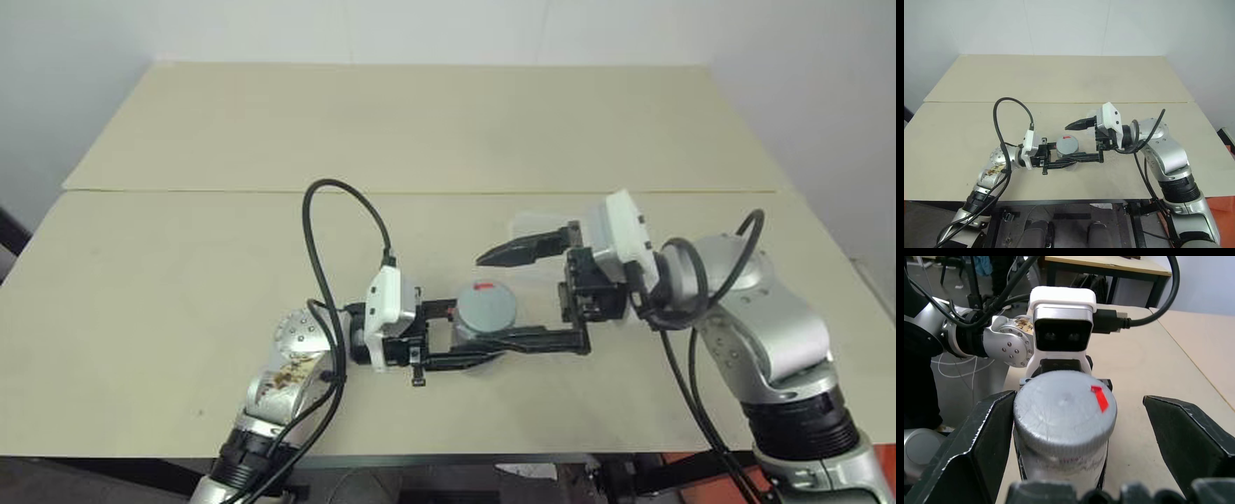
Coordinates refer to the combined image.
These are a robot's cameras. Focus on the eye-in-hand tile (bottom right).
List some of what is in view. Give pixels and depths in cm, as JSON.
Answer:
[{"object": "grey ribbed lid", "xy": [1064, 411], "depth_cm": 8.4}]

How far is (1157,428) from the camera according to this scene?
9.0cm

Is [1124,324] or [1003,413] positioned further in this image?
[1124,324]

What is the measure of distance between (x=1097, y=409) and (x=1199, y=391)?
38.5cm

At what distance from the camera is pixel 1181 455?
7.4 cm

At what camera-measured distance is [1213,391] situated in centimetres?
39.3

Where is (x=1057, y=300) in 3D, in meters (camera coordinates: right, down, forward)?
(-0.006, -0.052, 0.136)

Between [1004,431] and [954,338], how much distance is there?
23.4 centimetres

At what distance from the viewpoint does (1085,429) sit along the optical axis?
0.080 metres

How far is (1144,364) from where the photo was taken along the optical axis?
1.429ft

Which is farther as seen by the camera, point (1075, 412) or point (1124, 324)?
point (1124, 324)

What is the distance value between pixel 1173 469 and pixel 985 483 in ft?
0.226

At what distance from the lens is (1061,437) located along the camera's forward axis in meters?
0.077

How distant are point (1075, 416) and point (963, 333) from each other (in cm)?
24.2

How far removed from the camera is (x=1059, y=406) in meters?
0.085

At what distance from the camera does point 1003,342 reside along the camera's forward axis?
0.258 meters

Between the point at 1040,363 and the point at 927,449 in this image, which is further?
the point at 927,449

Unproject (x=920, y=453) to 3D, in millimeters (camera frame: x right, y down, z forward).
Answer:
(-258, 133, 358)
